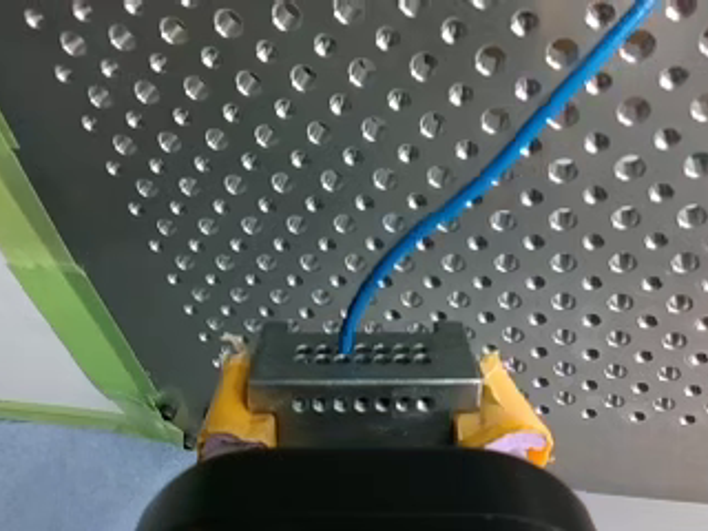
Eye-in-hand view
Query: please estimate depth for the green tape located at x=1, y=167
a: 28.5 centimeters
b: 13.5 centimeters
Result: a
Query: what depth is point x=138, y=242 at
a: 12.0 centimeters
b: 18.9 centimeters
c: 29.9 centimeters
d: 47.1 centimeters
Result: c
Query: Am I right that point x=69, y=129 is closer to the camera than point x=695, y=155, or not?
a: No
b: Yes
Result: a
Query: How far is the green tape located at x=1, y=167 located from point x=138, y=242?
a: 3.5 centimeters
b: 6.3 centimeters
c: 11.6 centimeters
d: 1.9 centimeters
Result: b
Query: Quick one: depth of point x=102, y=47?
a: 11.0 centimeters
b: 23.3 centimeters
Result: b
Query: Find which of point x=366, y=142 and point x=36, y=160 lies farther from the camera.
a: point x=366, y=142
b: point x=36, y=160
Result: b
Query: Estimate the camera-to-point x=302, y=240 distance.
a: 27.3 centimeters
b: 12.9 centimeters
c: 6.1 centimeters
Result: a
